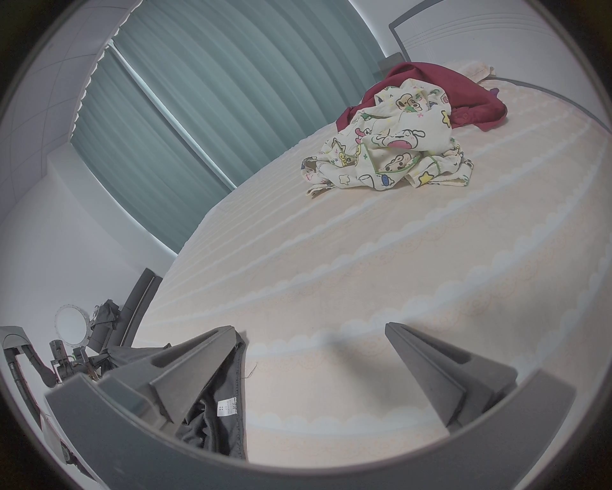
Pick the farther one: the point at (224, 203) or the point at (285, 239).
The point at (224, 203).
What's the distance to the point at (184, 174) from the camera position?
139.3cm.
What depth would a depth sensor at the camera report for the point at (261, 328)?
19.0cm.
Of the point at (251, 167) and the point at (392, 309), which is a longer way from the camera?
The point at (251, 167).
